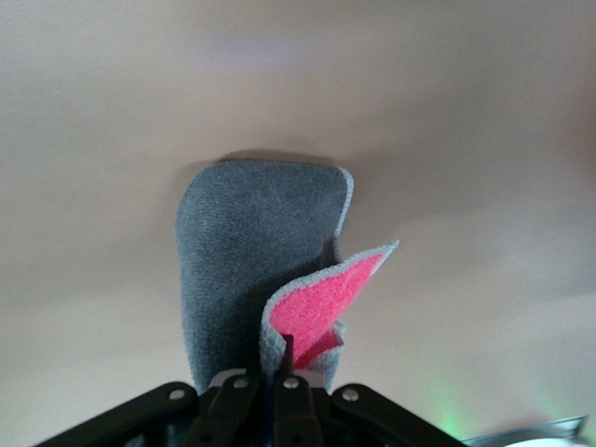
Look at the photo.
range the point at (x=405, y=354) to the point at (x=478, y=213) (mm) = 160
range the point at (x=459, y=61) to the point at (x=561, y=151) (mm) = 97
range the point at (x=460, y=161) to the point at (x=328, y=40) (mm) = 108
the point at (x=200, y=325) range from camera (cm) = 15
